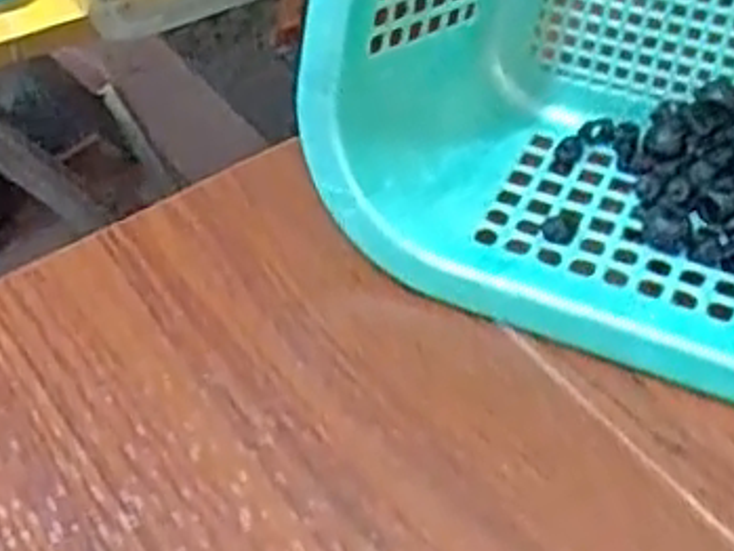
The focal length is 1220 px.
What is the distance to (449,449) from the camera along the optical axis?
1.220ft

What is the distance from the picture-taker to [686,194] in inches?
16.83

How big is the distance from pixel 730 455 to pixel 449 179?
0.13 m

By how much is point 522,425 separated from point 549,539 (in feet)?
0.12

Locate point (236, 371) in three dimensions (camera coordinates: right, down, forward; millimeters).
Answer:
(-41, 30, 386)

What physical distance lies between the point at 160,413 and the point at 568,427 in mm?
123

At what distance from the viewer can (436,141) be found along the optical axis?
434 millimetres

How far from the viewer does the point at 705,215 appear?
1.393ft

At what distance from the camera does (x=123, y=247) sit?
0.42 m

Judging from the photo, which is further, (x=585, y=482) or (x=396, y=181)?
(x=396, y=181)

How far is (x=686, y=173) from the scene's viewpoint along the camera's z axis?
437 mm

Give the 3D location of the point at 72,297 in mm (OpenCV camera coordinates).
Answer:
(-99, 8, 407)

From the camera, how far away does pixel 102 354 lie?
39.1cm

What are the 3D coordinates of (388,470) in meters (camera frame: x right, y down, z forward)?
(0.006, 0.057, 0.367)

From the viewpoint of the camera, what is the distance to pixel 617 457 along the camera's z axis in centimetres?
36.8

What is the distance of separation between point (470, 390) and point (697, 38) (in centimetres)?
15.9

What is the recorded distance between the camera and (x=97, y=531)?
350 mm

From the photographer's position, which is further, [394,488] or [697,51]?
[697,51]

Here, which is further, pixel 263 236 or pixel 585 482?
pixel 263 236

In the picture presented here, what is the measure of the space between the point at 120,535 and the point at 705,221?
21.9cm

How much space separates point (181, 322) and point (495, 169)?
12.7cm
